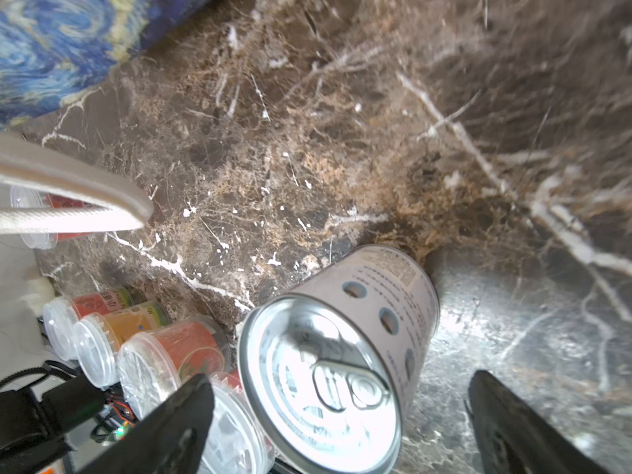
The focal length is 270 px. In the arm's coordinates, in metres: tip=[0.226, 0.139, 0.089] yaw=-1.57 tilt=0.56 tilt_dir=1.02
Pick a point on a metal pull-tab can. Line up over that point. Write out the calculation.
Metal pull-tab can: pixel (331, 353)
Spot straight below the gripper: (343, 383)
Offset right in the picture ≈ -0.004 m
Offset up in the picture ≈ 0.010 m
Picture right, in the arm's axes = (cos(yaw), sin(yaw)) = (cos(-1.57), sin(-1.57)) = (0.001, -1.000)
Picture up, in the arm's axes = (-sin(yaw), cos(yaw)) = (1.000, 0.001)
Move = offset right × picture right + offset up × picture up = -0.004 × (0.001, -1.000) + 0.010 × (1.000, 0.001) = (0.010, 0.004) m
Target = tip + move = (0.226, 0.139) + (0.010, 0.004) = (0.236, 0.143) m
Length of the move = √(0.010² + 0.004²) = 0.011 m
Lined up to begin with (within 0.02 m)? 0.011 < 0.02, so yes
